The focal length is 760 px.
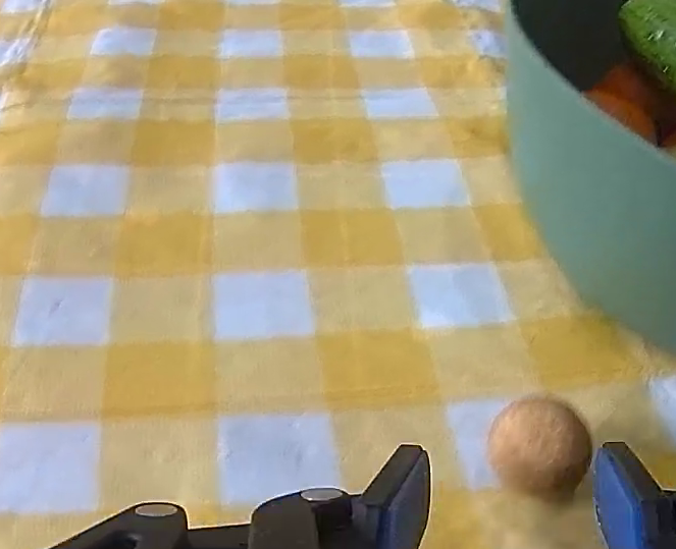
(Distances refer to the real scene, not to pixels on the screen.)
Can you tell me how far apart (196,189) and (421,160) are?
0.09m

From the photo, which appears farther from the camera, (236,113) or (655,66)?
(236,113)

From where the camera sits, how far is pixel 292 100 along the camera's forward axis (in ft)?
1.04

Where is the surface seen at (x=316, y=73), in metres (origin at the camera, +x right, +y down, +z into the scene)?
(-0.012, -0.089, 0.335)

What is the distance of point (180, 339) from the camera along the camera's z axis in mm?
220

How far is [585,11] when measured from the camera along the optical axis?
0.28 m

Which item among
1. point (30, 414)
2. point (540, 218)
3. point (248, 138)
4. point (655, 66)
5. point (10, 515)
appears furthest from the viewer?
point (248, 138)

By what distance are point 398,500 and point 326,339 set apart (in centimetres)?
10.7

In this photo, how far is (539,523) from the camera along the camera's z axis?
0.18 m

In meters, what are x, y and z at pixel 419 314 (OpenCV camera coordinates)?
(0.025, 0.012, 0.235)

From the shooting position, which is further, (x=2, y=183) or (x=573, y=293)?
(x=2, y=183)

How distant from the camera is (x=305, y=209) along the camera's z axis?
26.7 centimetres

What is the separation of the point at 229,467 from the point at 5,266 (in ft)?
0.35

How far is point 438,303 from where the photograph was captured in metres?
0.24

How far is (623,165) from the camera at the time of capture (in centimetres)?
17.3

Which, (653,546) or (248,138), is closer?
(653,546)

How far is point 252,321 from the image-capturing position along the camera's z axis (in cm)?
22.8

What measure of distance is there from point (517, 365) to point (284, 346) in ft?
0.23

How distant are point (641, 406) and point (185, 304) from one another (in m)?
0.14

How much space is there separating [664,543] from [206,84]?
0.28 m

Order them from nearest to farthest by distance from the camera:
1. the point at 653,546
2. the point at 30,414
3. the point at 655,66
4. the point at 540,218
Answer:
the point at 653,546 → the point at 30,414 → the point at 540,218 → the point at 655,66

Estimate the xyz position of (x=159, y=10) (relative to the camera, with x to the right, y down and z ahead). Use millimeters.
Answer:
(-97, -134, 372)

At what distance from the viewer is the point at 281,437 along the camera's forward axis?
198 millimetres
